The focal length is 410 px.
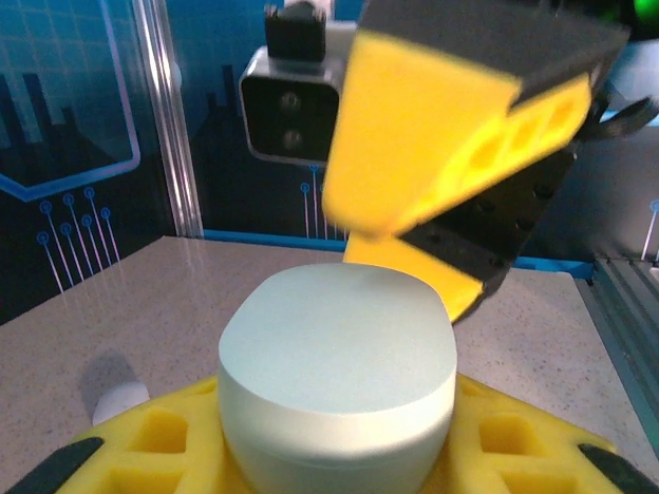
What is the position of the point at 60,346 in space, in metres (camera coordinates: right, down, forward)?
(-0.311, 0.116, 0.473)

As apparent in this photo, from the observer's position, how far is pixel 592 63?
80 mm

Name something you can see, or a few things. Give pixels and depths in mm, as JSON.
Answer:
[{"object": "pale mint charging case", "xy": [339, 380], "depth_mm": 56}]

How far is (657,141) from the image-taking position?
545 millimetres

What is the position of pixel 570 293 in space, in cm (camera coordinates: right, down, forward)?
(31.4, 6.1, 53.0)

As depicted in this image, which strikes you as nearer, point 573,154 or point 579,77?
point 579,77

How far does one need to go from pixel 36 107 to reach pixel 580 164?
75.7 cm

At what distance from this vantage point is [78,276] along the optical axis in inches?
24.62

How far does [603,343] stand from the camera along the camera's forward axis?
446 mm

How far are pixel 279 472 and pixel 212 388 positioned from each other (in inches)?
1.05

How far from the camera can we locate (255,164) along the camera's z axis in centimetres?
75.4

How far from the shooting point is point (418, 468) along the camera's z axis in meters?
0.058

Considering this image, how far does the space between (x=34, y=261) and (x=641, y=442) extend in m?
0.706

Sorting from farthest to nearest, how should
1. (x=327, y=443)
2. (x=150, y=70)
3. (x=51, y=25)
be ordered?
(x=150, y=70), (x=51, y=25), (x=327, y=443)

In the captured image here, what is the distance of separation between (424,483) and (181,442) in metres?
0.040

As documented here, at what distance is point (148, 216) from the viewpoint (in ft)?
2.473

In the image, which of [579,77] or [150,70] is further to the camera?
[150,70]

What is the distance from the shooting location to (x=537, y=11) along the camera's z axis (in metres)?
0.086
